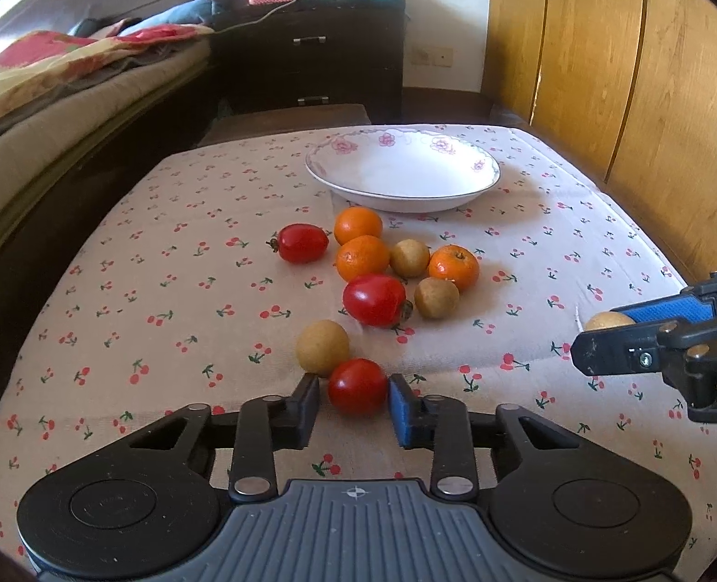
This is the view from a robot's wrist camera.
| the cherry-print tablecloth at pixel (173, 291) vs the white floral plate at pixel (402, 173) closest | cherry-print tablecloth |
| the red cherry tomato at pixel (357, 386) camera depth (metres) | 0.145 |
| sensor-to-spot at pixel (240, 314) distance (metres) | 0.205 |
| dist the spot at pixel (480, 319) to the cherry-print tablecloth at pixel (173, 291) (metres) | 0.206 |
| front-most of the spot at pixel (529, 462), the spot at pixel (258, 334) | spot at pixel (529, 462) |
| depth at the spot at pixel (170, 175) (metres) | 0.376 |
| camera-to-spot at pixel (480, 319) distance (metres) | 0.201 |
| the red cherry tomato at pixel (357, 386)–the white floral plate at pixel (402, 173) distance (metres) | 0.252 |
